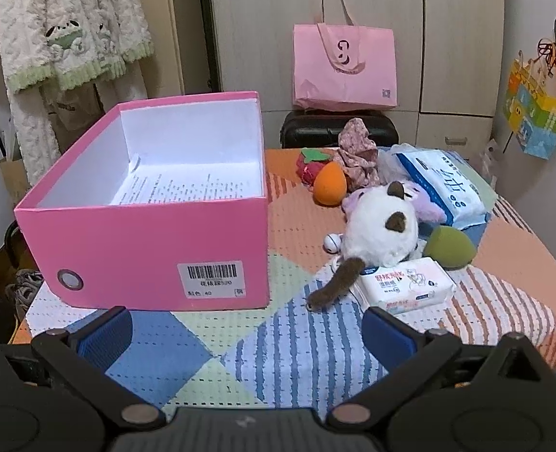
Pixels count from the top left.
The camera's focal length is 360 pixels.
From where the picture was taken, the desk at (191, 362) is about 25.5 centimetres away.
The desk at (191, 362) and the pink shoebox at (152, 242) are 9.6 centimetres apart.
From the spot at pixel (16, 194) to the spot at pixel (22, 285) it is 36.9 centimetres.
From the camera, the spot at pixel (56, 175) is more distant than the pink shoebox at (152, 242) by 4.8 centimetres.
